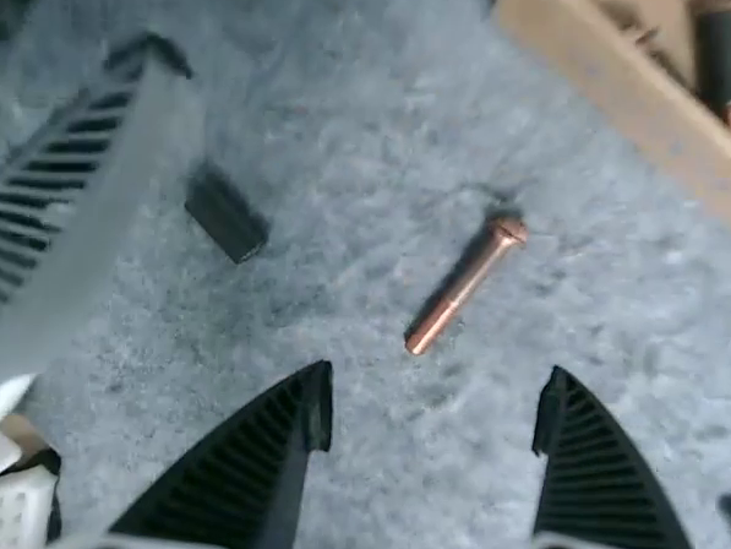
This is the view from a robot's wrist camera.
Quick one: depth of the copper bolt at (464, 289)?
24.0 cm
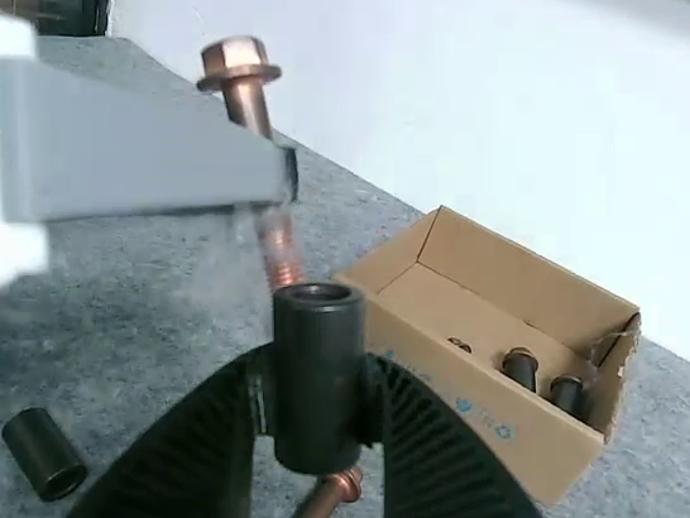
Quick one: depth of the spot at (335, 89)?
53.6 cm
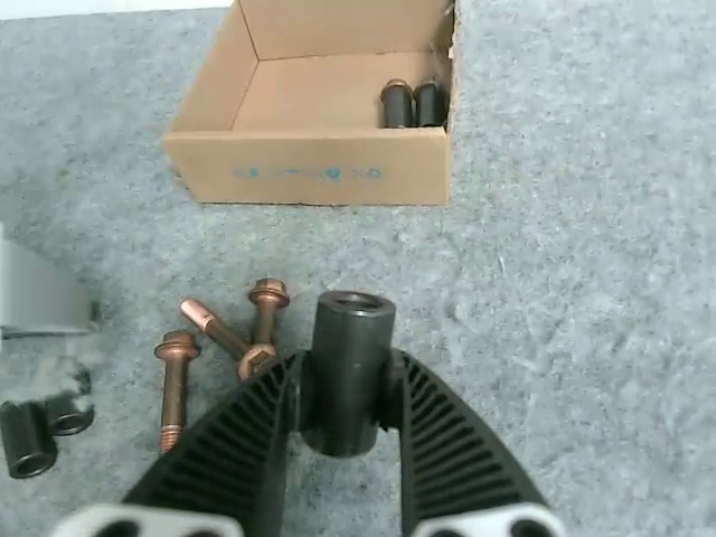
Quick one: depth of the upright black sleeve at (352, 331)?
11.5 cm
